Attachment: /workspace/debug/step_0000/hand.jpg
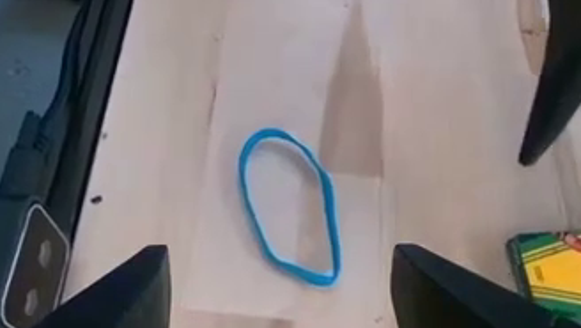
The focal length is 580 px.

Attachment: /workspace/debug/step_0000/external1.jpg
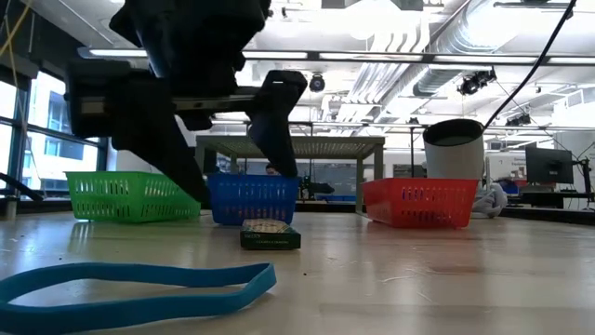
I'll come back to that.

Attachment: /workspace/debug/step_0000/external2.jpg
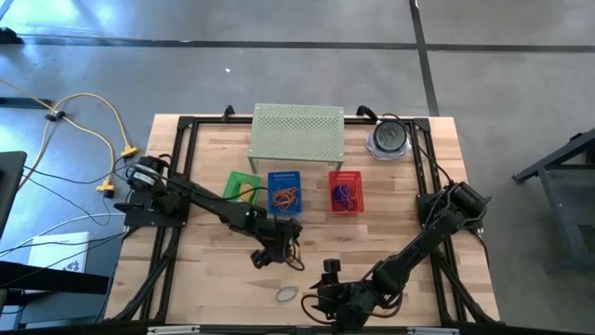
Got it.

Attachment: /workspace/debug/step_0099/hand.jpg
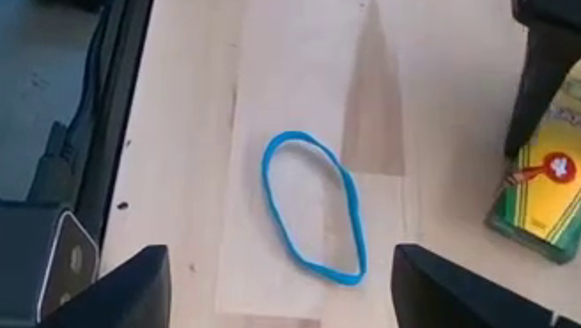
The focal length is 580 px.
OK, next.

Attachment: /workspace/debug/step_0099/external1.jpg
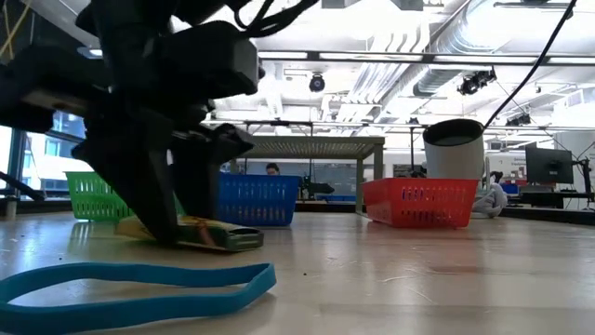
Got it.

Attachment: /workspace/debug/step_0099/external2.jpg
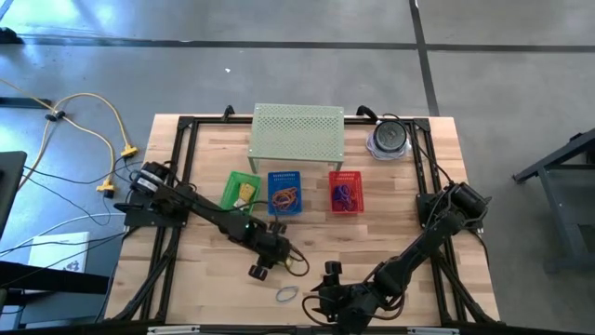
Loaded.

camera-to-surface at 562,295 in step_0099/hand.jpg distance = 0.252 m
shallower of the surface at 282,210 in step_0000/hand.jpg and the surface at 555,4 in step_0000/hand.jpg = the surface at 555,4 in step_0000/hand.jpg
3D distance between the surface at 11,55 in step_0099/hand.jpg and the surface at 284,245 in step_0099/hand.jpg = 1.261 m
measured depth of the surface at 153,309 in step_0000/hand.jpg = 0.085 m
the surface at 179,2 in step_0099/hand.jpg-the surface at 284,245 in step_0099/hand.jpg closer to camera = the surface at 284,245 in step_0099/hand.jpg
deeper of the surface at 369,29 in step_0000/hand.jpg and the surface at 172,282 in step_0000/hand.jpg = the surface at 369,29 in step_0000/hand.jpg
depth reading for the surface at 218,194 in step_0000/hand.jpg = 0.257 m
